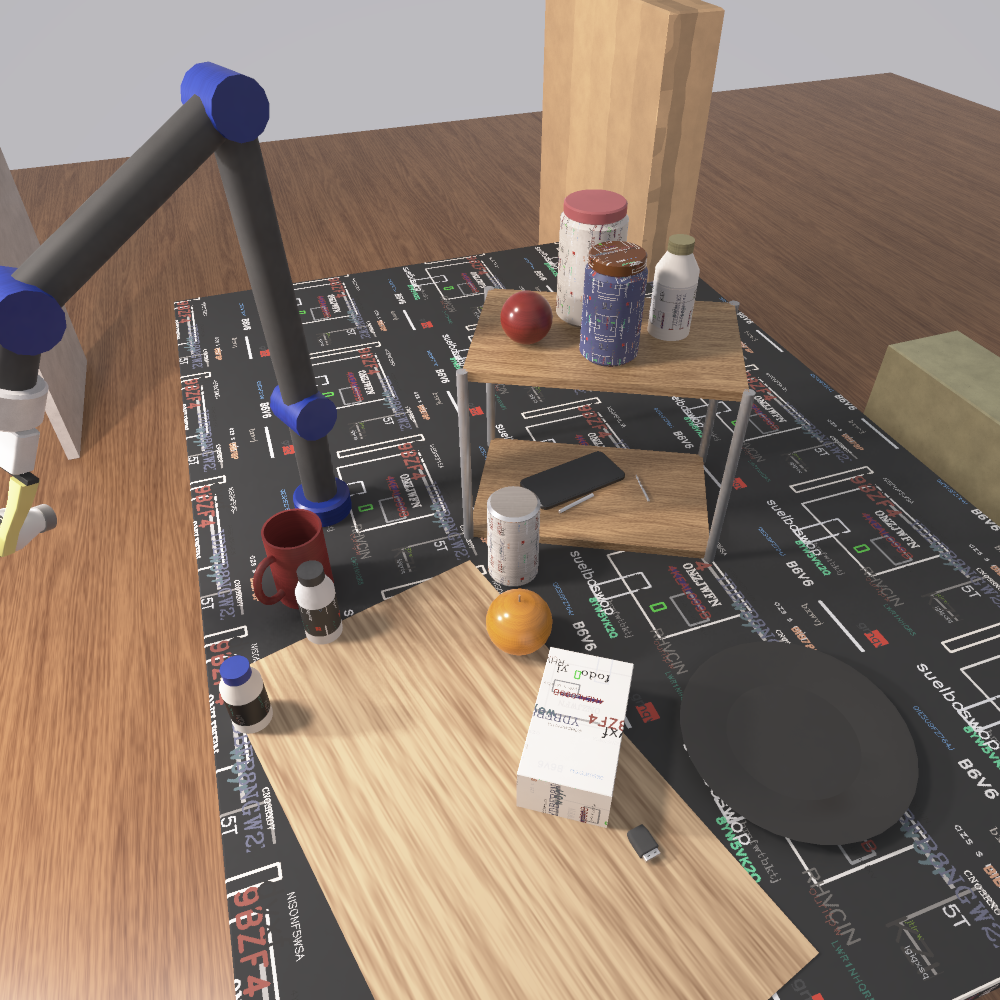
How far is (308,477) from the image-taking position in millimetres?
1072

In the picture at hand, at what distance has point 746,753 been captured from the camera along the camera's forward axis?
84.3cm

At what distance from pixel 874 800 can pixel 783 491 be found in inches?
19.27

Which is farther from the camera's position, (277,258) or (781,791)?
(277,258)

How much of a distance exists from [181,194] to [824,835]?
4.037 m

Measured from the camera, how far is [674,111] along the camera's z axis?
1455mm

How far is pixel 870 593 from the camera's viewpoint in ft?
3.335

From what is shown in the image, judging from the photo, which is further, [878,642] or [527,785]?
[878,642]

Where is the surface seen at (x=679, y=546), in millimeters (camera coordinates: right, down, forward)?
(242, 63, 1064)

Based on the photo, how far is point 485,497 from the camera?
114.1 centimetres

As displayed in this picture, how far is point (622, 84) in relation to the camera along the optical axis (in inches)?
60.72

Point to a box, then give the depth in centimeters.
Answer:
[575,737], 79.0 centimeters

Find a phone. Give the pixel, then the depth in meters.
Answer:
(573,479), 1.157 meters

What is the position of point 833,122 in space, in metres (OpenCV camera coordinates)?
(1.962, -2.221, 4.651)

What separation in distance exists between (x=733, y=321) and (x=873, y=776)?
554 millimetres

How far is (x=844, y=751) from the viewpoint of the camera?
33.22 inches

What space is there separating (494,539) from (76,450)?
179.2 centimetres

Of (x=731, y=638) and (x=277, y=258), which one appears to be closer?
(x=277, y=258)

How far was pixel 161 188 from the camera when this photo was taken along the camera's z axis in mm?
739
